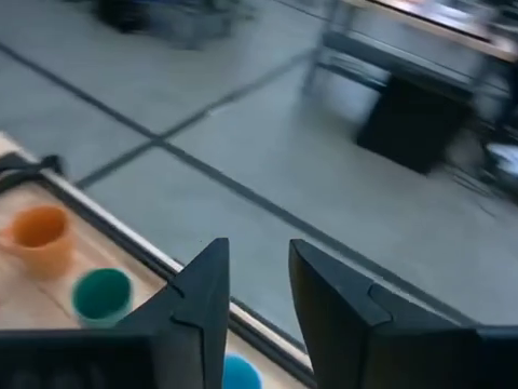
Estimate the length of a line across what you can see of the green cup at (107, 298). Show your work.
Real size: about 7.7 cm
Opposite edges: (72, 298), (132, 298)
Size in pixels = 132 - 72 = 60 px
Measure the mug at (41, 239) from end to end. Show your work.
Real size: about 11.5 cm
Opposite edges: (16, 214), (69, 267)
Size in pixels = sqrt((69 - 16)^2 + (267 - 214)^2) = 75 px
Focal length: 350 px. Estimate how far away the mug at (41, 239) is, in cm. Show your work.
Depth = focal length * real size / size in pixels = 350 * 11.5 / 75 = 53.7 cm
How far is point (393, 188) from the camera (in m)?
2.297
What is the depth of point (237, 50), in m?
3.513
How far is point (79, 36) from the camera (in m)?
3.140
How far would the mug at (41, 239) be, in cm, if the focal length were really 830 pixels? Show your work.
Depth = focal length * real size / size in pixels = 830 * 11.5 / 75 = 127.3 cm
